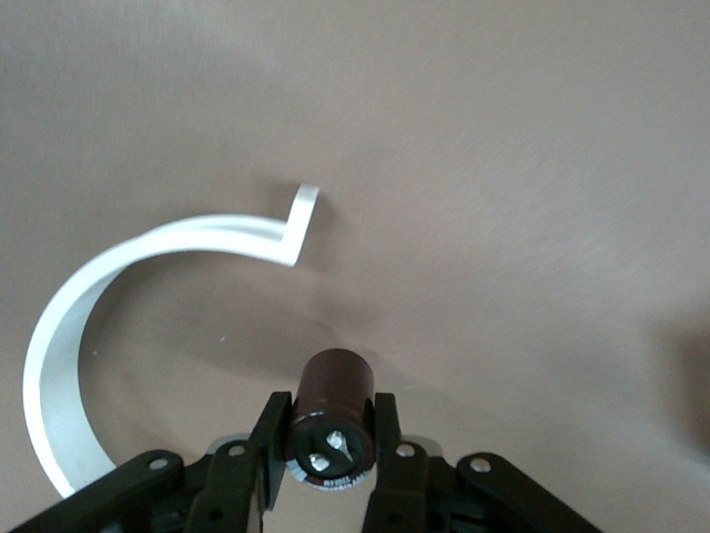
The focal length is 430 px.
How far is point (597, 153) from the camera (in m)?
0.171
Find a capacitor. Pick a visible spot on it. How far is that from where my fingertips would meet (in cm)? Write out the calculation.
Where the fingertips would meet: at (331, 434), depth: about 16.4 cm
Capacitor: at (331, 433), depth: about 12.9 cm
Forward = object depth - fingertip depth = 12.9 - 16.4 = -3.5 cm
Right of the fingertips: about 0.2 cm
Down from the fingertips: about -1.3 cm
Distance = sqrt(forward^2 + right^2 + down^2) = sqrt((-3.5)^2 + 0.2^2 + (-1.3)^2) = 3.7 cm
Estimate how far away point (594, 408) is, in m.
0.201
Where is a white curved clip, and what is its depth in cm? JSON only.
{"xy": [72, 455], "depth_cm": 18.4}
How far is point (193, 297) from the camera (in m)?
0.183
